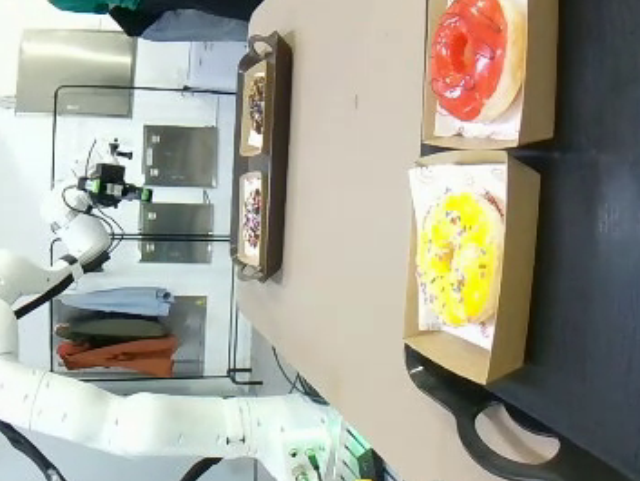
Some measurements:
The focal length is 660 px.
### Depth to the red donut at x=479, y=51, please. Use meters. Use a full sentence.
The red donut at x=479, y=51 is at a depth of 0.413 meters.

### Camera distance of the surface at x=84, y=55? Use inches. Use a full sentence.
The surface at x=84, y=55 sits 160.1 inches from the camera.

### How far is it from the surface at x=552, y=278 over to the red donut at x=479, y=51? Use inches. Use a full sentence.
As the crow flies, the surface at x=552, y=278 to the red donut at x=479, y=51 is 6.0 inches.

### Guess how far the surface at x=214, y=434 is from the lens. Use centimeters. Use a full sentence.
Seen from the camera, the surface at x=214, y=434 lies at a depth of 109.5 centimeters.

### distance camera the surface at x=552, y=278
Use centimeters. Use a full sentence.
From where the picture was taken, the surface at x=552, y=278 is about 39.5 centimeters away.

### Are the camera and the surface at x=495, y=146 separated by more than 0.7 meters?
no

